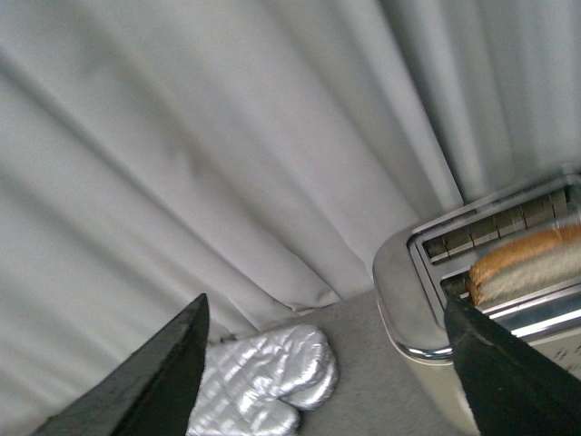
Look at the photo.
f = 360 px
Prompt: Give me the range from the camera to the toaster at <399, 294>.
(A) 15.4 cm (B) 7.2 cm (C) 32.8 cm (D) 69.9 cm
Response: C

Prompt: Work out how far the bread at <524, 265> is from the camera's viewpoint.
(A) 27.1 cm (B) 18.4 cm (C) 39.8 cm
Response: A

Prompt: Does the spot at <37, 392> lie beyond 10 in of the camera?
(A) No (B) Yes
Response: B

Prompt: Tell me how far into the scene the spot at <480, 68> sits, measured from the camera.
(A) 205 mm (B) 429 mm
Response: B

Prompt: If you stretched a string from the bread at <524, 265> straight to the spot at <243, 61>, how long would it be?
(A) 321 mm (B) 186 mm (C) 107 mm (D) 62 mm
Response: A

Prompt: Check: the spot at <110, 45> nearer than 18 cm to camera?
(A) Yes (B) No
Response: B

